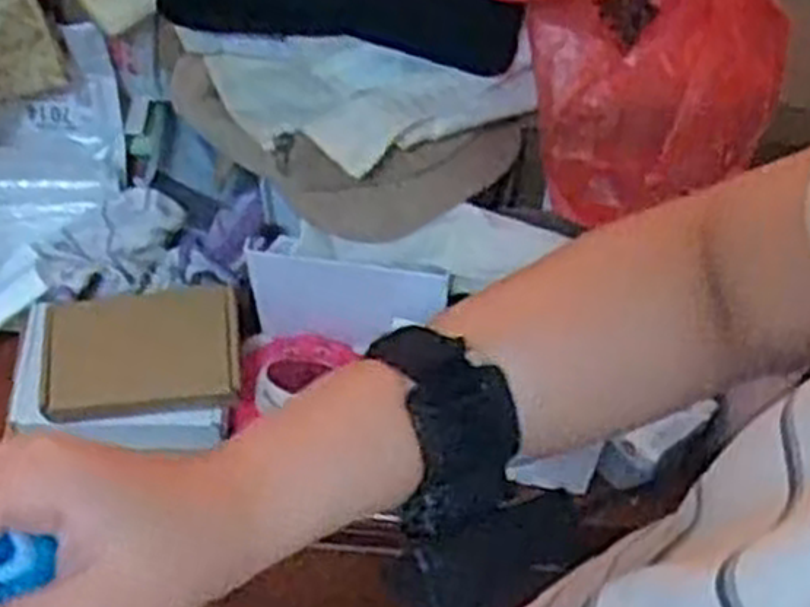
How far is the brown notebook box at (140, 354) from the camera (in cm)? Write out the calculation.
Edges: (43, 354), (238, 354)
Actual size ≈ 13.6 cm
Apparent size = 238 − 43 = 195 px
Focal length ≈ 1130 px
Depth = focal length × actual size ÷ apparent size = 1130 × 13.6 ÷ 195 = 78.8 cm
